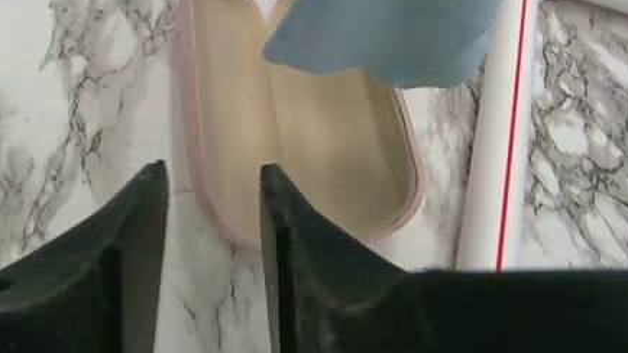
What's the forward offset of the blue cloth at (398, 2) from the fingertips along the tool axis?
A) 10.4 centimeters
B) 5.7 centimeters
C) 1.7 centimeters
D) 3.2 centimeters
B
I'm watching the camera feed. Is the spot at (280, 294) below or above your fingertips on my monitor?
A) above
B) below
B
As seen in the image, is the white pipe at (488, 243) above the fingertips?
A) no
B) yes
A
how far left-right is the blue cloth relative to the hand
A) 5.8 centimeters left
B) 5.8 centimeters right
B
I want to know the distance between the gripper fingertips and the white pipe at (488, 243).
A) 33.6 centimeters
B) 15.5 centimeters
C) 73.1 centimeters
B
